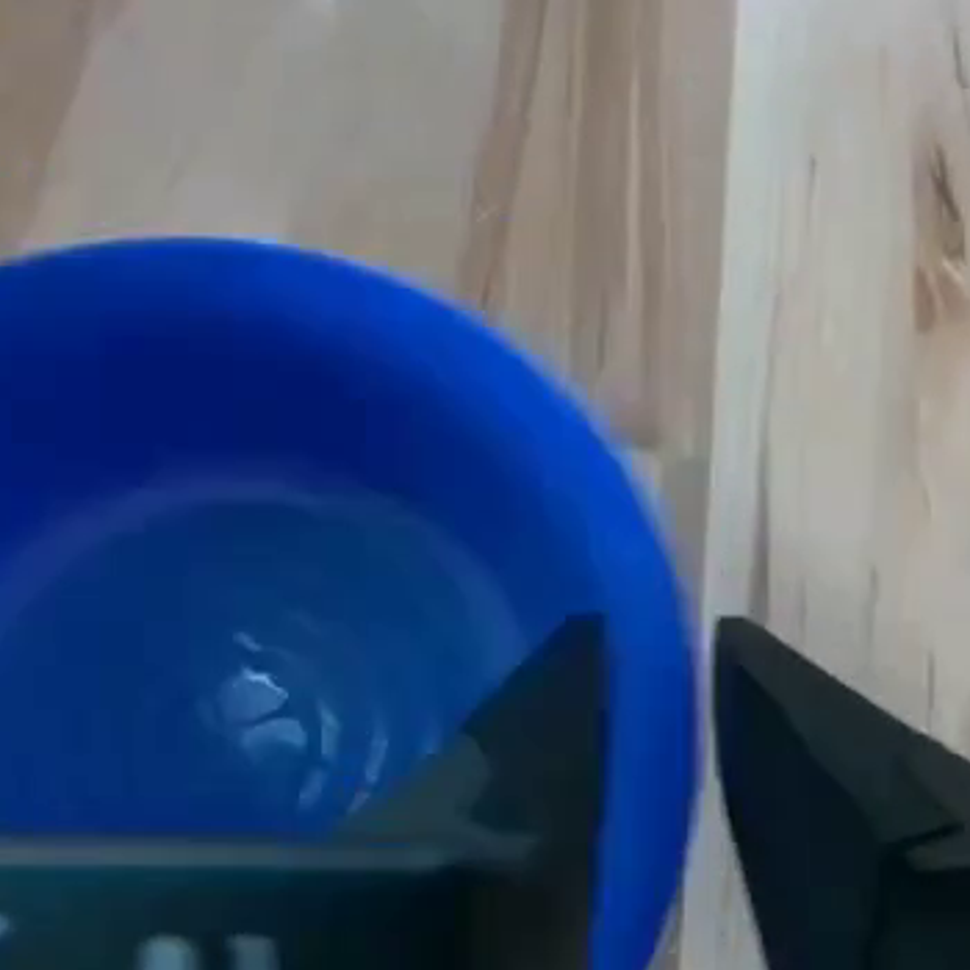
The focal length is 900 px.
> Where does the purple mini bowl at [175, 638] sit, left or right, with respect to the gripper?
left
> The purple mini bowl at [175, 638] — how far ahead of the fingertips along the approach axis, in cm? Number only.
1.4
